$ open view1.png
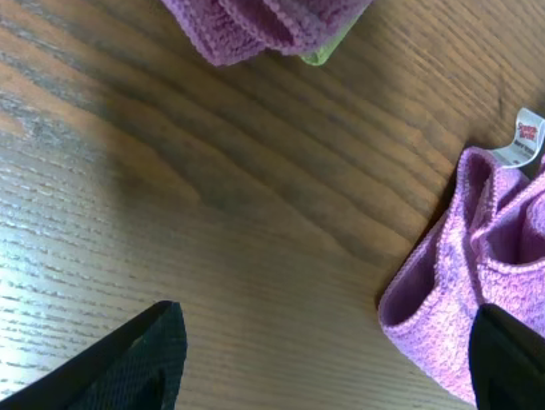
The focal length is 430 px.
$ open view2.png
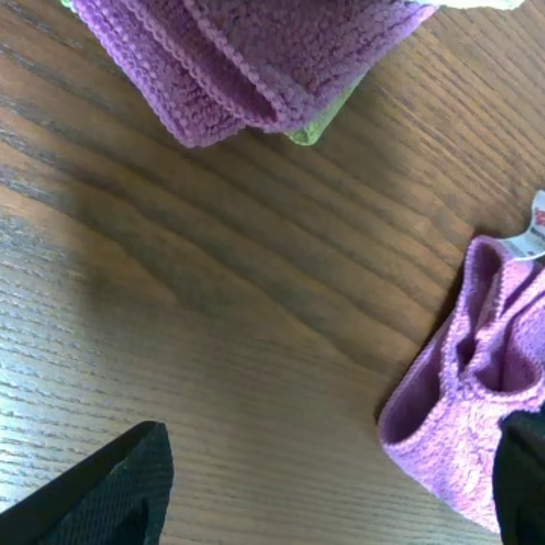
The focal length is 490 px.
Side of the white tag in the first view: right.
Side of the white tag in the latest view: right.
